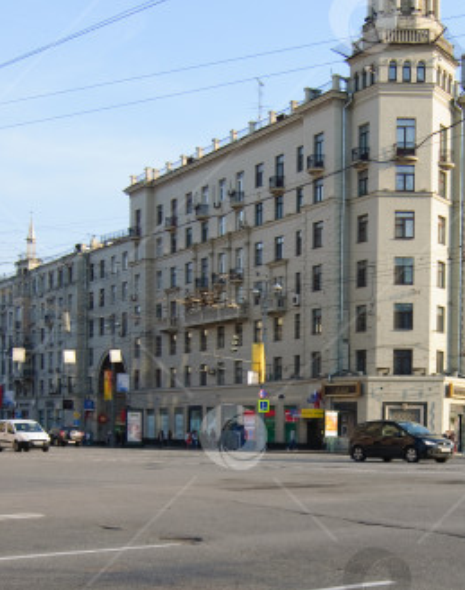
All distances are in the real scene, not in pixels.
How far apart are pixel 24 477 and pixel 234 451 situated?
3047 cm

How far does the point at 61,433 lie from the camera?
6524 cm

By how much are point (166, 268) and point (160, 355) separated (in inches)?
276

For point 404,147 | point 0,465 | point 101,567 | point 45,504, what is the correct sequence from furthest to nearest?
point 404,147 → point 0,465 → point 45,504 → point 101,567

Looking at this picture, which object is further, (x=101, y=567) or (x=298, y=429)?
(x=298, y=429)

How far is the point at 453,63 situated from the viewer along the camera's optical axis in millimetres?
54586

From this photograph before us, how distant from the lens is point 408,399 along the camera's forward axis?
51784mm

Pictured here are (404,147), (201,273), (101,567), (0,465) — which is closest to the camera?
(101,567)

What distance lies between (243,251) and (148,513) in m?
51.5

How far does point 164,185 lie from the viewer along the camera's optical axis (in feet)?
248

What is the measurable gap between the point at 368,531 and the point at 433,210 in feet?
142

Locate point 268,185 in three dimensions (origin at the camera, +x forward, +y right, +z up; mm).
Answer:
(61708, 2439, 7261)

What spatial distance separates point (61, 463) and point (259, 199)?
3385 centimetres

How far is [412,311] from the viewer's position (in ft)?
172

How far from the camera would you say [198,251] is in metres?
69.9

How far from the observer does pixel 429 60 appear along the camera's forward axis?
173ft

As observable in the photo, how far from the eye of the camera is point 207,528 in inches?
466

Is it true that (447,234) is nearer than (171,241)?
Yes

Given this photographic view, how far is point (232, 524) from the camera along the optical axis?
12207 mm

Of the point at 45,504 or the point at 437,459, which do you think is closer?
the point at 45,504

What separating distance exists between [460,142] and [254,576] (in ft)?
164

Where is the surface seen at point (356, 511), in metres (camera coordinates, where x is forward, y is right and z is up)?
(13.87, 1.89, -3.31)

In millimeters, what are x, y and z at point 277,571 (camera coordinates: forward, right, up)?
(8588, 421, -2589)
